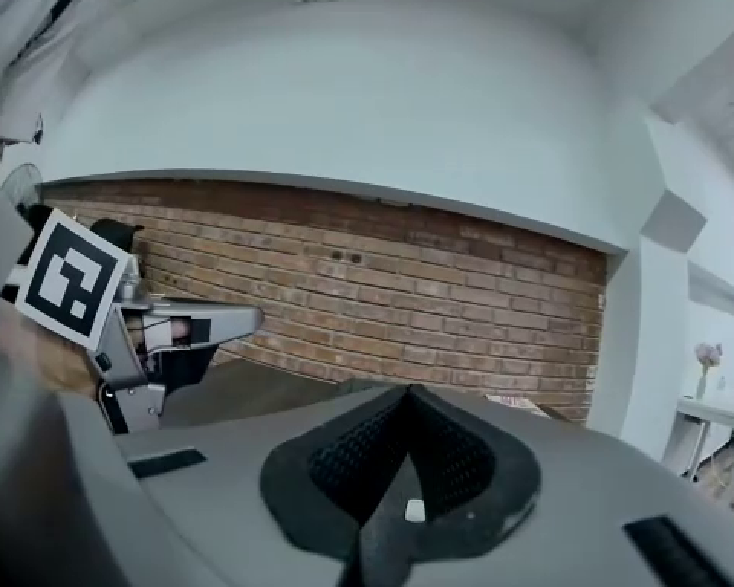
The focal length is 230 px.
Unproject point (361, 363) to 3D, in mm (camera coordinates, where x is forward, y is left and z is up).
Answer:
(801, 22, -242)

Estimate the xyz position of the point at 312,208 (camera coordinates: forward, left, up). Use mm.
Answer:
(850, 214, 319)

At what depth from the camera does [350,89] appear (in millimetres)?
722

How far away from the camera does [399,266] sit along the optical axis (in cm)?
79.8

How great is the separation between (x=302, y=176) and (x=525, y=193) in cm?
77.0

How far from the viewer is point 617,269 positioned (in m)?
0.609

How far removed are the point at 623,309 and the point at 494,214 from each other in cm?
66.2

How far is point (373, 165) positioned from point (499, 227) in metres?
0.513

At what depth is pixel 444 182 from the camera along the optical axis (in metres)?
0.659

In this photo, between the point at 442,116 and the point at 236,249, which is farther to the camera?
the point at 236,249

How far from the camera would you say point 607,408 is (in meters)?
0.559

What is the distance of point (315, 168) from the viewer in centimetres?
71.5

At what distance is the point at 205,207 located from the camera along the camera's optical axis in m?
0.921

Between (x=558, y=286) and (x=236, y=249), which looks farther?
(x=236, y=249)

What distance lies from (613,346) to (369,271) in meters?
1.019

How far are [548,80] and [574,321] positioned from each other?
114.9cm

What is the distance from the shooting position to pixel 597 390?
63.5cm

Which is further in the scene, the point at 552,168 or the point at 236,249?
the point at 236,249

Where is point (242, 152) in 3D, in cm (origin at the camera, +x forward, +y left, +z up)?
(76.0, 49.6, 52.1)

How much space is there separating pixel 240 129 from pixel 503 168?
3.383ft

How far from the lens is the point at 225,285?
0.886m
